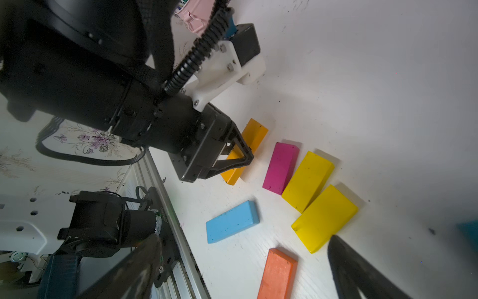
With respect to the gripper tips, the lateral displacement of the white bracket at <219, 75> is 0.02 meters to the left.
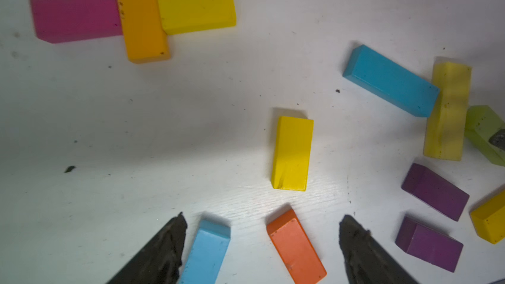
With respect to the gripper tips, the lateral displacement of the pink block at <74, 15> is 0.14 meters to the left.
